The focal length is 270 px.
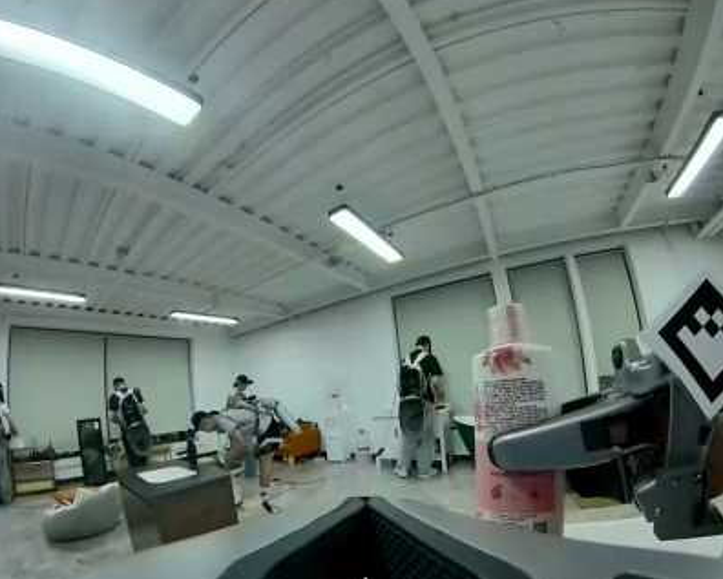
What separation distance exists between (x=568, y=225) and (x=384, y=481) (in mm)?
4103

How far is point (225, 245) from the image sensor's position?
3.11 meters

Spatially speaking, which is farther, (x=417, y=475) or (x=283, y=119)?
(x=417, y=475)

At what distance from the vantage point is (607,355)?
9.107ft

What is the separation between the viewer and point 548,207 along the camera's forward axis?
9.635 ft

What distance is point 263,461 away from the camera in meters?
2.37

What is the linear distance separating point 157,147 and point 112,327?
4.26 m

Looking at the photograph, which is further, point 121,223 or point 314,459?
point 314,459

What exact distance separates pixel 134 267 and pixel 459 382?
463.9cm

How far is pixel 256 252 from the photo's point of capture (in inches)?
133.82

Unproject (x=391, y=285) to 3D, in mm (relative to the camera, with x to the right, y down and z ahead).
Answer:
(485, -66, 4503)

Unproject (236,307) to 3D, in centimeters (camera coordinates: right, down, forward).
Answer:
(-215.9, 25.4, 457.1)

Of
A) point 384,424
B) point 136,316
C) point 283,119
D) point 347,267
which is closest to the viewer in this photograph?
point 283,119

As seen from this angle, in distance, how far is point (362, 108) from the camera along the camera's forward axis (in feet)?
5.88

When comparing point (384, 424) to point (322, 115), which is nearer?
point (322, 115)

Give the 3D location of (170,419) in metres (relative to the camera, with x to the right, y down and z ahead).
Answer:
(-3.891, 2.411, 4.465)

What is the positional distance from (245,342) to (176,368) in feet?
5.24

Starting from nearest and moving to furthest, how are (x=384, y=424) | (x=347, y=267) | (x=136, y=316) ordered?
(x=384, y=424) < (x=347, y=267) < (x=136, y=316)

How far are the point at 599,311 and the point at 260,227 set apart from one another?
4.18 metres

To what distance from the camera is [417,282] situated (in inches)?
170.01

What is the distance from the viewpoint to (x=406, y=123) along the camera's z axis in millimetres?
1934

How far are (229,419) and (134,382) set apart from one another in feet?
11.58

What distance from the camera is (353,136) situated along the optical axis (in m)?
2.01
